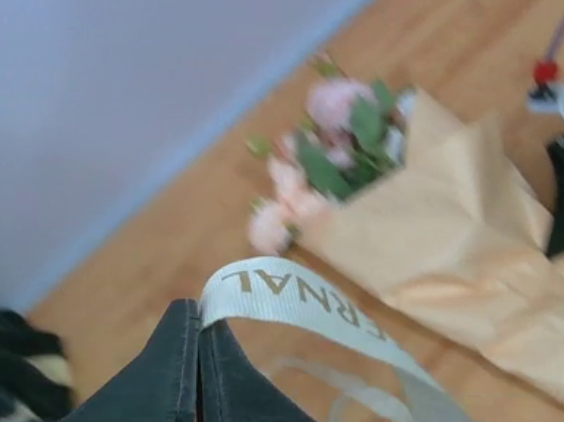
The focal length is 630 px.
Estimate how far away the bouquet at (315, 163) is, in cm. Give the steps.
Physical size ≈ 25.7 cm
Edges: (251, 243), (382, 82)
Size in pixels = √((382 - 251)² + (243 - 82)²) = 208 px
Depth = focal length × physical size / size in pixels = 630 × 25.7 / 208 = 77.8 cm
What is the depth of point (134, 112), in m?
0.83
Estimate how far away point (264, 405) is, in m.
0.09
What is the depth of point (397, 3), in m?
0.95
